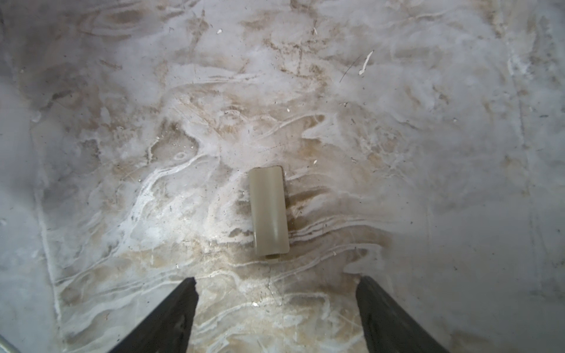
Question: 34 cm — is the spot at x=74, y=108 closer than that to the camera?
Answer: Yes.

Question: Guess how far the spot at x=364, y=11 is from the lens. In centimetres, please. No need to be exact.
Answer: Around 15 cm.

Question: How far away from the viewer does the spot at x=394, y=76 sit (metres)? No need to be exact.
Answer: Around 0.14 m.

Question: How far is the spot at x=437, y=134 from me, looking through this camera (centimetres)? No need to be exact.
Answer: Around 14 cm.

